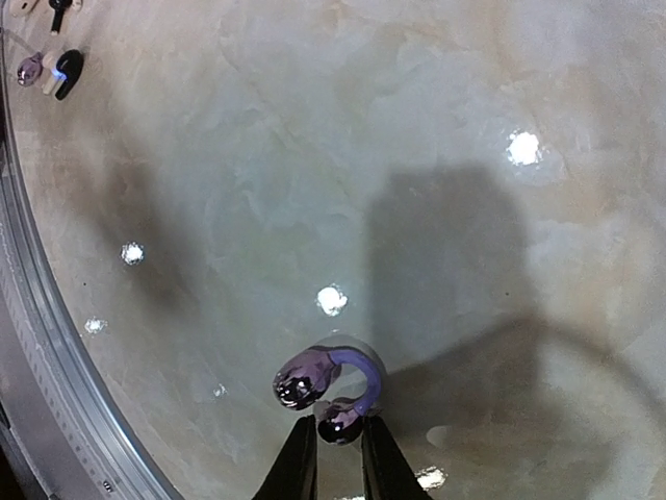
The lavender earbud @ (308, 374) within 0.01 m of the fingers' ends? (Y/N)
N

